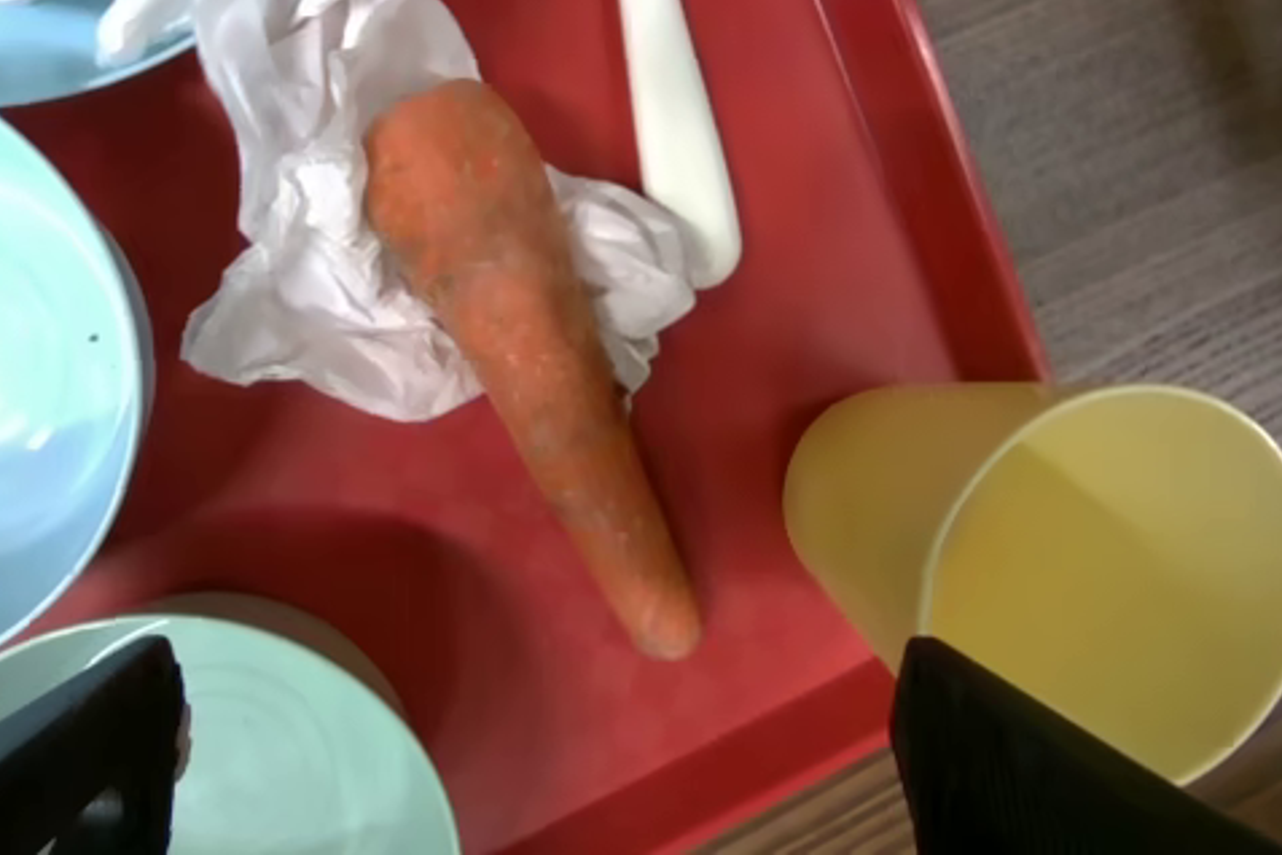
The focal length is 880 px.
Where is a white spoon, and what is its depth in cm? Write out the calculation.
Pixel: (667, 73)
Edges: (633, 94), (698, 77)
Size in the image = sqrt((698 - 633)^2 + (94 - 77)^2) = 67 px
Real size: about 1.6 cm
Depth = focal length * real size / size in the image = 880 * 1.6 / 67 = 21.0 cm
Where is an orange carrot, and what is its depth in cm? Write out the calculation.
Pixel: (533, 348)
Edges: (402, 104), (674, 540)
Size in the image = sqrt((674 - 402)^2 + (540 - 104)^2) = 514 px
Real size: about 11.6 cm
Depth = focal length * real size / size in the image = 880 * 11.6 / 514 = 19.9 cm
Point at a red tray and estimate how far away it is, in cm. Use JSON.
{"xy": [866, 237], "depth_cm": 22.2}
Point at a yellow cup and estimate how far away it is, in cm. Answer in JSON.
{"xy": [1084, 571], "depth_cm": 18.9}
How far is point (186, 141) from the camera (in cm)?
20.1
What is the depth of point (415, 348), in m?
0.199
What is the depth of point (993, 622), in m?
0.196
